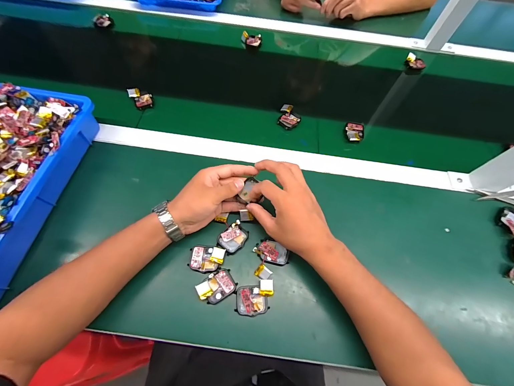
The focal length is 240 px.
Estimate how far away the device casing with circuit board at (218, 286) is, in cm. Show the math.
Endpoints: (199, 298), (231, 276)
Physical size ≈ 5.6 cm
Size in pixels = √((231 - 199)² + (298 - 276)²) = 39 px
Distance from the camera = focal length · physical size / size in pixels = 240 · 5.6 / 39 = 34.5 cm
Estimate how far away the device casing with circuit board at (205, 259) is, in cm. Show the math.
Endpoints: (189, 259), (223, 259)
Physical size ≈ 5.1 cm
Size in pixels = 223 - 189 = 34 px
Distance from the camera = focal length · physical size / size in pixels = 240 · 5.1 / 34 = 36.0 cm
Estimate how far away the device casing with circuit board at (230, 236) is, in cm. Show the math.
Endpoints: (217, 243), (240, 222)
Physical size ≈ 4.8 cm
Size in pixels = √((240 - 217)² + (243 - 222)²) = 31 px
Distance from the camera = focal length · physical size / size in pixels = 240 · 4.8 / 31 = 37.2 cm
